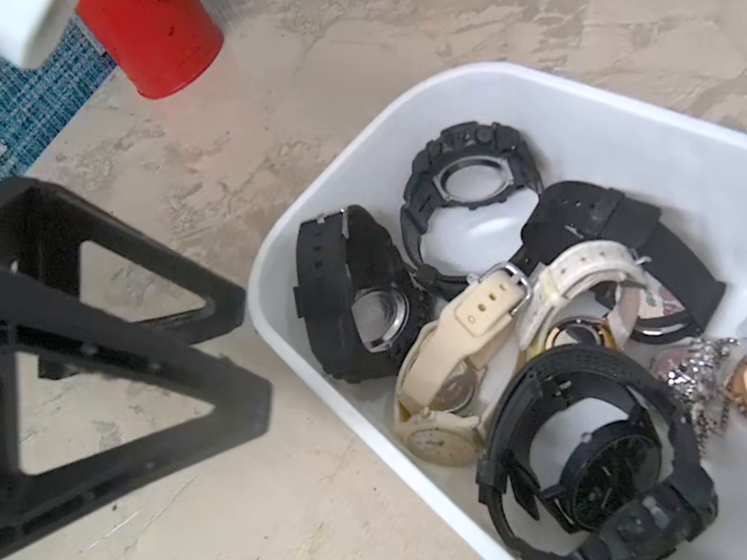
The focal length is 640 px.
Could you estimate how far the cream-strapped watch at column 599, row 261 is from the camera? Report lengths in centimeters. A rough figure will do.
About 24 cm
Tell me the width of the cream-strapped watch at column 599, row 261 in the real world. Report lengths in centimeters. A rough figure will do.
About 5 cm
